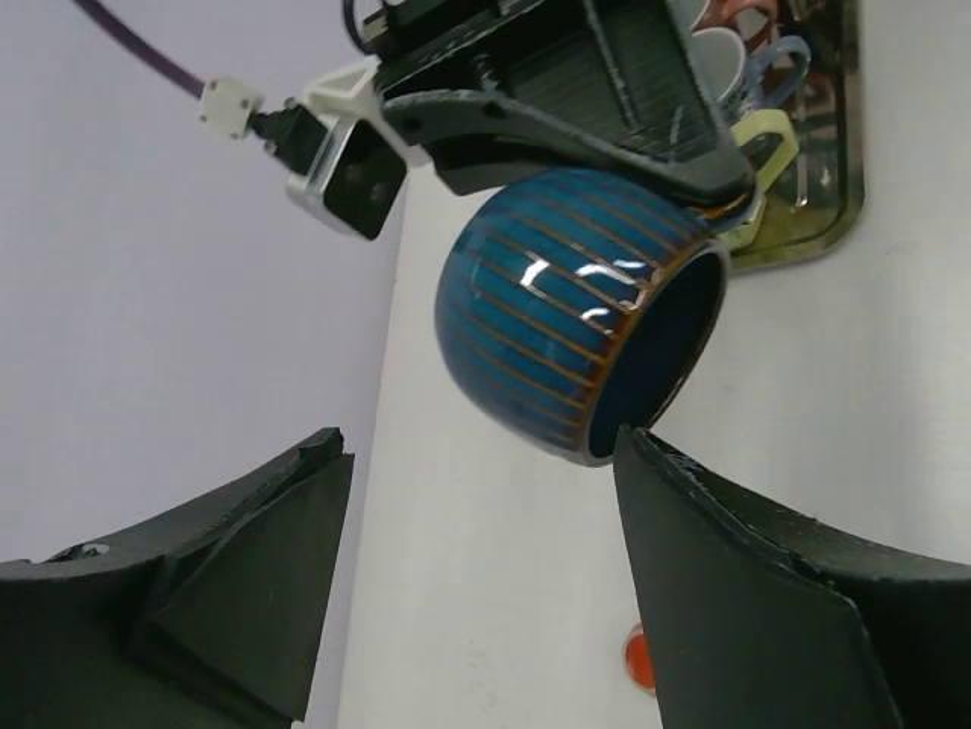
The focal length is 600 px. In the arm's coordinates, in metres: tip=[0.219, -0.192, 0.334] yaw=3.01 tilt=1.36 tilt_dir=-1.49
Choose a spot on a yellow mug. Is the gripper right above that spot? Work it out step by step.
Yellow mug: at (760, 122)
Spot straight below the gripper: (574, 465)
Offset right in the picture ≈ 0.023 m
Offset up in the picture ≈ 0.231 m
Picture right, in the arm's axes = (cos(yaw), sin(yaw)) = (cos(3.01), sin(3.01)) = (-0.991, 0.131)
Picture up, in the arm's axes = (-sin(yaw), cos(yaw)) = (-0.131, -0.991)
Move = offset right × picture right + offset up × picture up = 0.023 × (-0.991, 0.131) + 0.231 × (-0.131, -0.991) = (-0.053, -0.226) m
Target = tip + move = (0.219, -0.192) + (-0.053, -0.226) = (0.166, -0.418) m
Length of the move = √((-0.053)² + (-0.226)²) = 0.232 m
Lined up (within 0.02 m)? 0.232 ≥ 0.02, so no
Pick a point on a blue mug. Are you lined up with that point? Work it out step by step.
Blue mug: at (578, 299)
Spot straight below the gripper: (574, 465)
Offset right in the picture ≈ 0.026 m
Offset up in the picture ≈ 0.033 m
Picture right, in the arm's axes = (cos(yaw), sin(yaw)) = (cos(3.01), sin(3.01)) = (-0.991, 0.131)
Picture up, in the arm's axes = (-sin(yaw), cos(yaw)) = (-0.131, -0.991)
Move = offset right × picture right + offset up × picture up = 0.026 × (-0.991, 0.131) + 0.033 × (-0.131, -0.991) = (-0.030, -0.029) m
Target = tip + move = (0.219, -0.192) + (-0.030, -0.029) = (0.189, -0.221) m
Length of the move = √((-0.030)² + (-0.029)²) = 0.042 m
Lined up (within 0.02 m)? 0.042 ≥ 0.02, so no
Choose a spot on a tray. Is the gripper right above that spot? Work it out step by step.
Tray: at (813, 204)
Spot straight below the gripper: (574, 465)
Offset right in the picture ≈ 0.019 m
Offset up in the picture ≈ 0.224 m
Picture right, in the arm's axes = (cos(yaw), sin(yaw)) = (cos(3.01), sin(3.01)) = (-0.991, 0.131)
Picture up, in the arm's axes = (-sin(yaw), cos(yaw)) = (-0.131, -0.991)
Move = offset right × picture right + offset up × picture up = 0.019 × (-0.991, 0.131) + 0.224 × (-0.131, -0.991) = (-0.048, -0.219) m
Target = tip + move = (0.219, -0.192) + (-0.048, -0.219) = (0.171, -0.411) m
Length of the move = √((-0.048)² + (-0.219)²) = 0.224 m
Lined up (within 0.02 m)? 0.224 ≥ 0.02, so no
